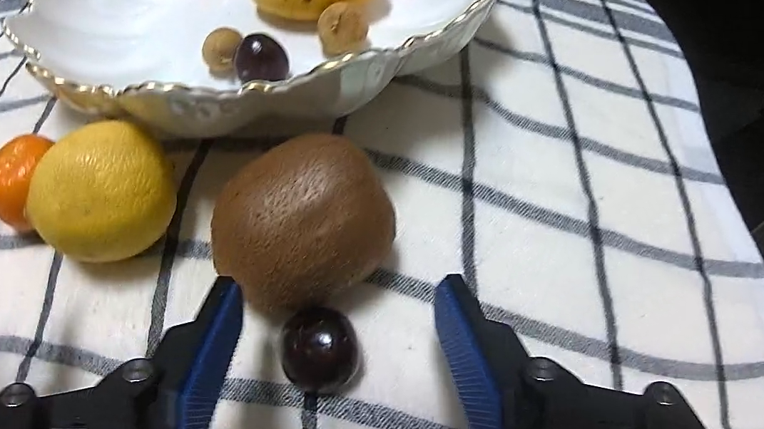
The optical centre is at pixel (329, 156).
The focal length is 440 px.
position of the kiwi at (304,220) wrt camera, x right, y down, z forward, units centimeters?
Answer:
[-1.0, 1.5, 12.7]
